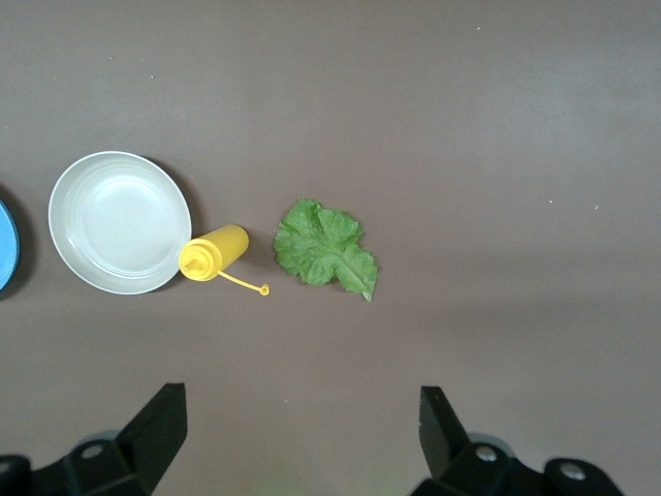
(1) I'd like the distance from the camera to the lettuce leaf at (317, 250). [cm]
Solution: It's roughly 56.0 cm from the lens.
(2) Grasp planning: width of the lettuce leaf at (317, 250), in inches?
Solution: Around 5.6 in across.
